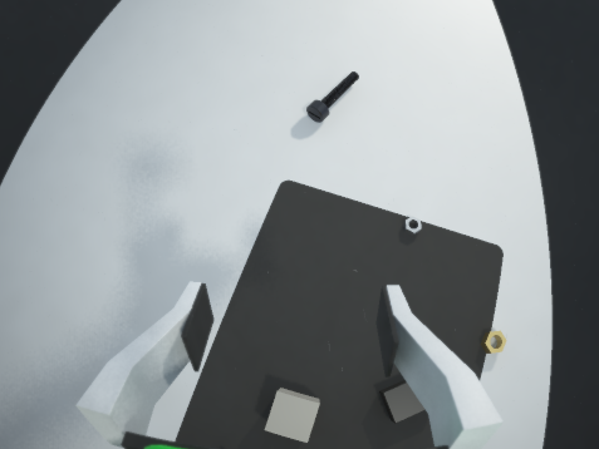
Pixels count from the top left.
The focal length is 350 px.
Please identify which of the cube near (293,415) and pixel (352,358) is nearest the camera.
the cube near (293,415)
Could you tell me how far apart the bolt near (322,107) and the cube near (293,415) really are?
~37.9 cm
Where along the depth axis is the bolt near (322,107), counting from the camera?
~46.2 cm
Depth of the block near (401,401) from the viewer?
~32.6 cm
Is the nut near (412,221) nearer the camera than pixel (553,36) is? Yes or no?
yes
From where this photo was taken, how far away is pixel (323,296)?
~39.5 cm
